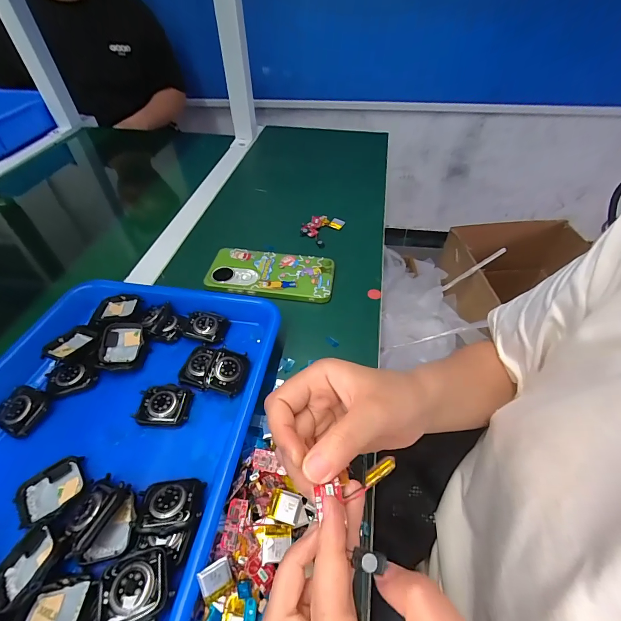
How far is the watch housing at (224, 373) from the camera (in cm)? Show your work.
Edges: (235, 352), (220, 393)
Real span ≈ 4.1 cm
Span in the image = √((235 − 220)² + (393 − 352)²) = 44 px
Focal length ≈ 340 px
Distance = focal length × real span ÷ span in the image = 340 × 4.1 ÷ 44 = 31.7 cm
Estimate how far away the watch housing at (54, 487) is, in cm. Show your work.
Edges: (17, 510), (83, 470)
Real span ≈ 5.7 cm
Span in the image = √((83 − 17)² + (510 − 470)²) = 77 px
Distance = focal length × real span ÷ span in the image = 340 × 5.7 ÷ 77 = 25.2 cm
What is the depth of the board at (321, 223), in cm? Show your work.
Edges: (316, 244), (343, 220)
Real span ≈ 5.4 cm
Span in the image = √((343 − 316)² + (244 − 220)²) = 36 px
Distance = focal length × real span ÷ span in the image = 340 × 5.4 ÷ 36 = 51.0 cm
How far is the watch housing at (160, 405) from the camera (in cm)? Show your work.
Edges: (139, 405), (191, 405)
Real span ≈ 4.6 cm
Span in the image = 191 − 139 = 52 px
Distance = focal length × real span ÷ span in the image = 340 × 4.6 ÷ 52 = 30.1 cm
